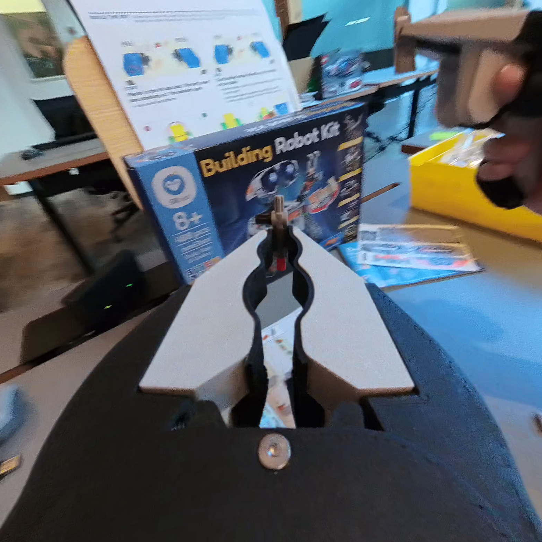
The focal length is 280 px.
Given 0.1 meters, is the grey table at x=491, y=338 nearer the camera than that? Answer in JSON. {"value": false}
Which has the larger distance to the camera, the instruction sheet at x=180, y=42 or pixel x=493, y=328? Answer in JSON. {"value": "instruction sheet at x=180, y=42"}
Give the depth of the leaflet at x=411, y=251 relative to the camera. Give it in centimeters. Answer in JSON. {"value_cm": 45}
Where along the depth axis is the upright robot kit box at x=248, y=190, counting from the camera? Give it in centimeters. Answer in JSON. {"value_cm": 34}
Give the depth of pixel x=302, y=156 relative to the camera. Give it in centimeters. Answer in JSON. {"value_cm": 36}
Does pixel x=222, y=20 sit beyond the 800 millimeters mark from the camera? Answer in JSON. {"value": false}
